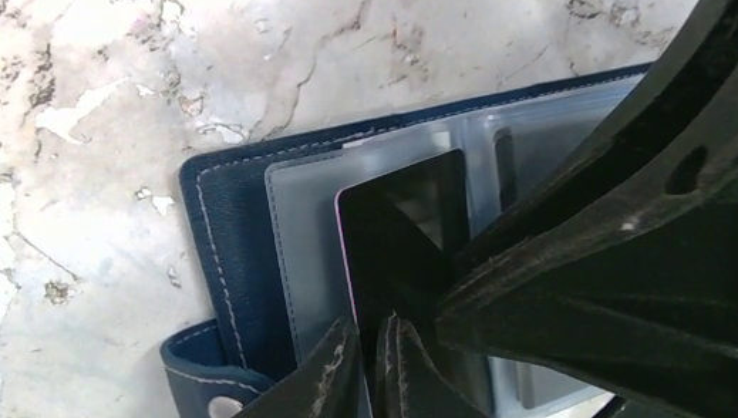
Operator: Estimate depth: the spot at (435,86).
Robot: About 17.4 centimetres
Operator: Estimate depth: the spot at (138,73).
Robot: About 14.5 centimetres
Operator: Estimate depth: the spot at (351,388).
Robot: About 12.1 centimetres
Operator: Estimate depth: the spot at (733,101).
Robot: About 9.3 centimetres
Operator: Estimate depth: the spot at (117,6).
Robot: About 14.2 centimetres
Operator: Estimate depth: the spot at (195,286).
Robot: About 15.5 centimetres
